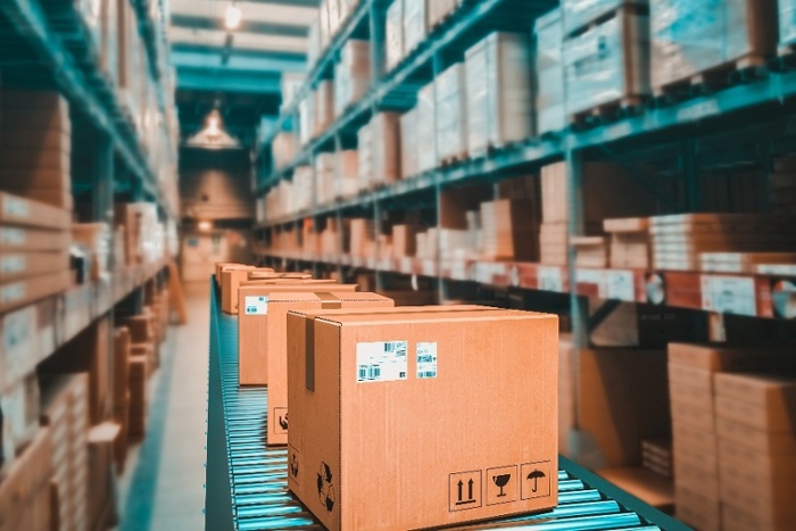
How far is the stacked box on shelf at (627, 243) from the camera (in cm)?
279.7
